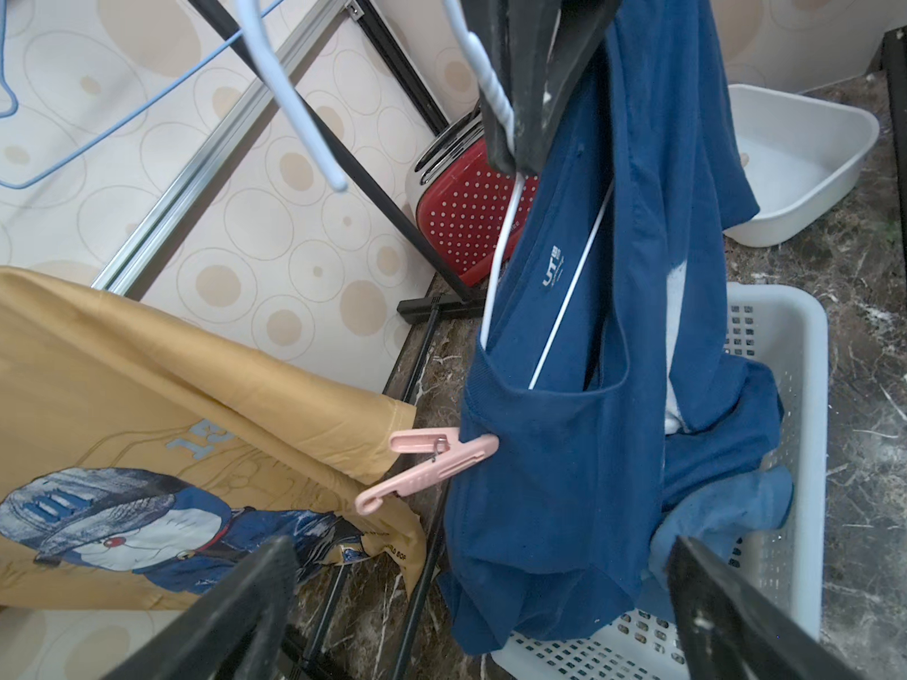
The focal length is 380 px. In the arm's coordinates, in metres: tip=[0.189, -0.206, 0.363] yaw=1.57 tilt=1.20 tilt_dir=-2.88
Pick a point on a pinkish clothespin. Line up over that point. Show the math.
Pinkish clothespin: pixel (459, 454)
Spot straight below the gripper: (712, 620)
Gap right in the image ~ -0.059 m
Gap up in the image ~ 0.059 m
Image right, in the arm's axes = (cos(yaw), sin(yaw)) = (cos(1.57), sin(1.57)) = (0.001, 1.000)
Image up, in the arm's axes = (-sin(yaw), cos(yaw)) = (-1.000, 0.001)
Move = gap right * image right + gap up * image up = -0.059 * (0.001, 1.000) + 0.059 * (-1.000, 0.001) = (-0.059, -0.059) m
Target = tip + move = (0.189, -0.206) + (-0.059, -0.059) = (0.130, -0.265) m
Length of the move = sqrt((-0.059)**2 + (-0.059)**2) = 0.083 m
Lined up to begin with (within 0.02 m)? 0.083 >= 0.02, so no
